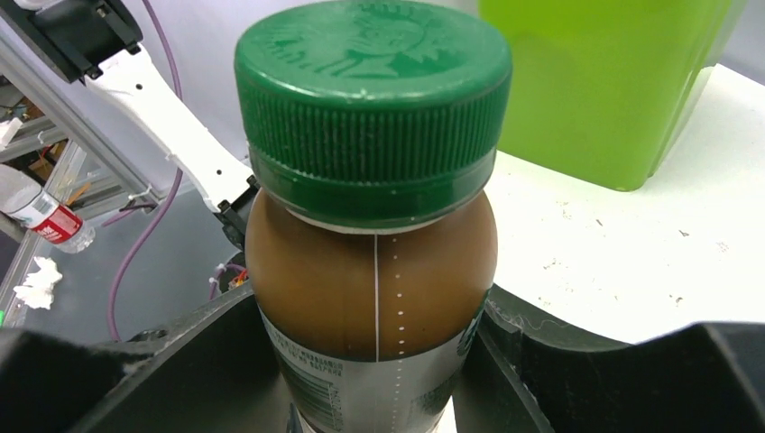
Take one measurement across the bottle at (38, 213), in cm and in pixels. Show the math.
Physical size ≈ 6.5 cm
Opposite edges: (29, 228), (51, 195)
Apparent size = √((51 - 29)² + (228 - 195)²) = 40 px
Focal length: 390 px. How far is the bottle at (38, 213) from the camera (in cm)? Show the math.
Distance = focal length · physical size / apparent size = 390 · 6.5 / 40 = 63.4 cm
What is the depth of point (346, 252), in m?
0.060
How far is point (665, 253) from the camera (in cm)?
46.2
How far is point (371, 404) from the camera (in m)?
0.082
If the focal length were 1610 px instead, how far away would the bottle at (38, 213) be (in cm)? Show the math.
Distance = focal length · physical size / apparent size = 1610 · 6.5 / 40 = 261.6 cm
